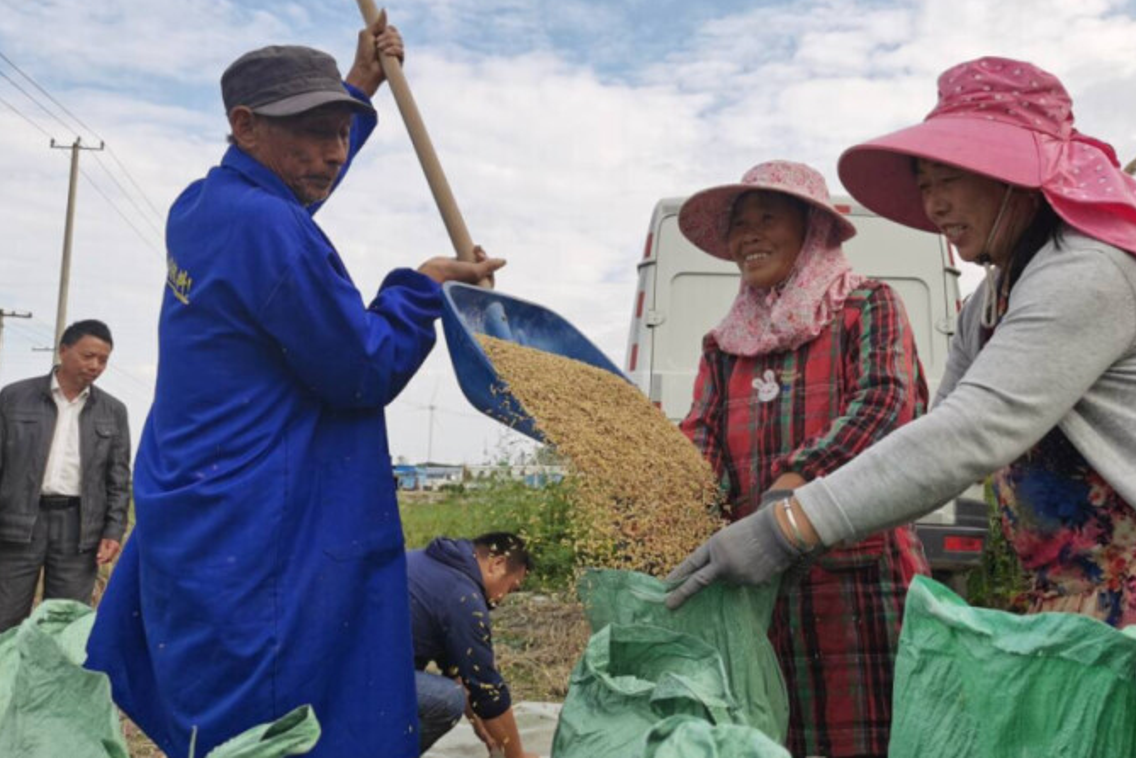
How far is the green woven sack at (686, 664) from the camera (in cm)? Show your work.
Opposite edges: (559, 714), (788, 713)
Real size ~ 36.7 cm
Size in pixels = sqrt((788 - 559)**2 + (714 - 713)**2) = 229 px
Focal length ~ 1140 px
Distance = focal length * real size / size in pixels = 1140 * 36.7 / 229 = 182.7 cm
